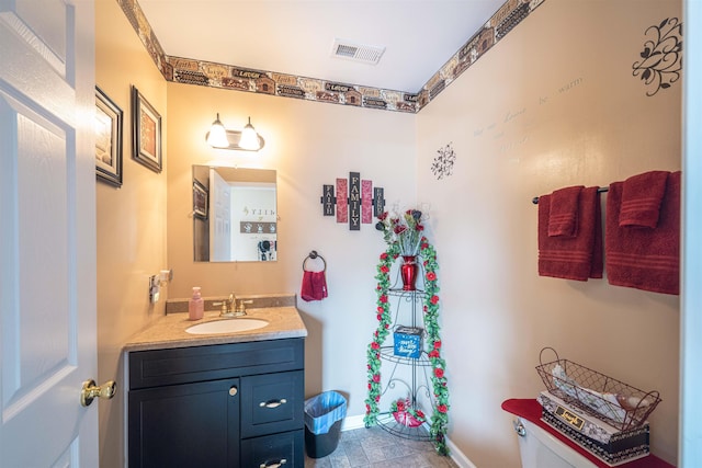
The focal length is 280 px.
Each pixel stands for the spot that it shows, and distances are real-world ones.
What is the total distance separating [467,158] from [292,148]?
1.20 metres

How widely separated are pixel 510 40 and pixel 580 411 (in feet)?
5.24

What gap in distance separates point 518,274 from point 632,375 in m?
0.53

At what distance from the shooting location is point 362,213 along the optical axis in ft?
7.16

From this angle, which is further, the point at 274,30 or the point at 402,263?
the point at 402,263

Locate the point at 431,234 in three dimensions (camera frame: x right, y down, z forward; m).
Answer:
(0.59, 0.00, 2.08)

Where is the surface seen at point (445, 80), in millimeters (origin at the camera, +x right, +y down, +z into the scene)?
(642, -1040, 1914)

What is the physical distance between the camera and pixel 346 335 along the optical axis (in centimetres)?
214

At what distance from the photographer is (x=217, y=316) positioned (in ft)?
5.90

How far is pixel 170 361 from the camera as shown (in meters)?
1.33

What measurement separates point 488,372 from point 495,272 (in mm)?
552

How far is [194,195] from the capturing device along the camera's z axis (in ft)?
6.19

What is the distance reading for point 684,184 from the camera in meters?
0.42

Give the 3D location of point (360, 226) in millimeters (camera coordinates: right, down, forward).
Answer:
(72, -59, 2176)

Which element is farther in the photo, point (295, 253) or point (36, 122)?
point (295, 253)

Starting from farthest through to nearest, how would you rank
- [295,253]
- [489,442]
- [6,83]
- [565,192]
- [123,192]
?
[295,253] > [489,442] > [123,192] > [565,192] > [6,83]

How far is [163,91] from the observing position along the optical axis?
179 centimetres

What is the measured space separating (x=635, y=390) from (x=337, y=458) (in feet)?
5.46

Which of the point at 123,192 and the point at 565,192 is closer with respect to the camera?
the point at 565,192

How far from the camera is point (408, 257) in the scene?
2043 millimetres

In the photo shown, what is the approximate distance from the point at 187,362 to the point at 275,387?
444 millimetres

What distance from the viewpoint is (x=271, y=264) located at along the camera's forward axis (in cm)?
201

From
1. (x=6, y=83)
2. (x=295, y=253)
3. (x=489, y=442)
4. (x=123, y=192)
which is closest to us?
(x=6, y=83)
